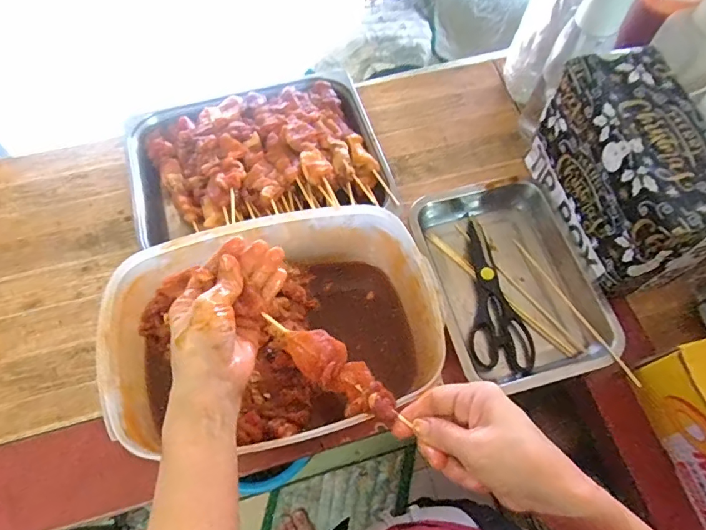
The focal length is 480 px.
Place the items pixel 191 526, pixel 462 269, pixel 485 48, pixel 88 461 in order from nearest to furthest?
pixel 191 526 → pixel 88 461 → pixel 462 269 → pixel 485 48

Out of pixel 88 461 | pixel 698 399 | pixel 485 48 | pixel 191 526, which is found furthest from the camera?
pixel 485 48

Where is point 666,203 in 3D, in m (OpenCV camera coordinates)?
(0.297, -0.058, 0.454)

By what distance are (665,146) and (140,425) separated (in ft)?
1.89

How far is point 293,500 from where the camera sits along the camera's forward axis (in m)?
1.19

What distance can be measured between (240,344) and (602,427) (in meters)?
0.42

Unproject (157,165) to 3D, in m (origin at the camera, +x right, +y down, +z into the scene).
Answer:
(-0.261, -0.133, 0.641)

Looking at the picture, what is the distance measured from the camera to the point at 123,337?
46.9cm

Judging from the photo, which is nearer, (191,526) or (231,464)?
(191,526)

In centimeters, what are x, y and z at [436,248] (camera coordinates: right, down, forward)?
(10.9, -2.1, 62.3)

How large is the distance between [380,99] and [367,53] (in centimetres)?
48.7

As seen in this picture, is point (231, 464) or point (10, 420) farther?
point (10, 420)

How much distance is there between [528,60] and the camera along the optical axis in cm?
66.9

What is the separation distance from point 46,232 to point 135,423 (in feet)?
1.08

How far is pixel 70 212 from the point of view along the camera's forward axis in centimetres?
63.4

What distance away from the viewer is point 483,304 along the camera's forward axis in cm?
58.7

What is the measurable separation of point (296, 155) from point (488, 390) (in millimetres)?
372

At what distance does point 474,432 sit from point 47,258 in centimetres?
55.5

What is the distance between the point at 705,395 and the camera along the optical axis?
1.457 feet

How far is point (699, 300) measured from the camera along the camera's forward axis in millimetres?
576

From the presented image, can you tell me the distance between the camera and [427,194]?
643 mm

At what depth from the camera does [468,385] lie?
1.194 ft

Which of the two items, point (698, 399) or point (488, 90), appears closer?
point (698, 399)
